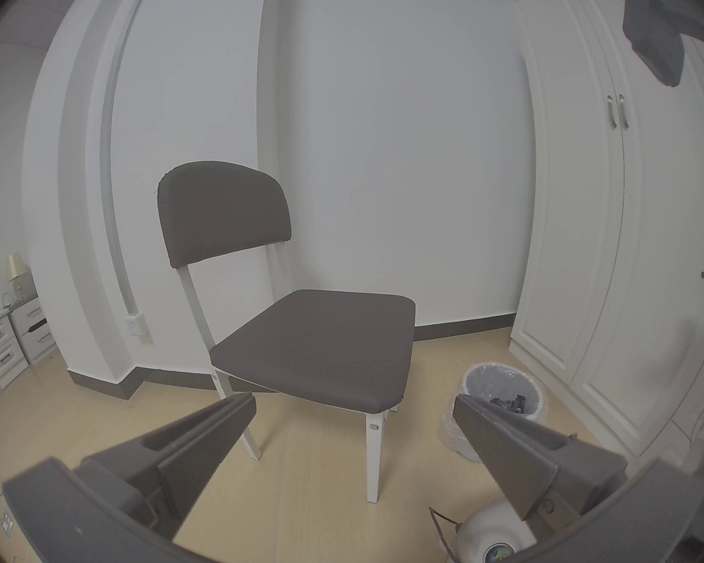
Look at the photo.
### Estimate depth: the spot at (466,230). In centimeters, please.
96.4cm

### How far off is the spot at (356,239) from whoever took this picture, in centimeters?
93.5cm

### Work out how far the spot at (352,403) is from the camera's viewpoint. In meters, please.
0.278m

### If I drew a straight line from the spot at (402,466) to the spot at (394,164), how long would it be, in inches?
42.6in

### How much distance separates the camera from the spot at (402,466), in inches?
19.8in

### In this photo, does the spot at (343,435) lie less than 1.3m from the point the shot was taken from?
yes

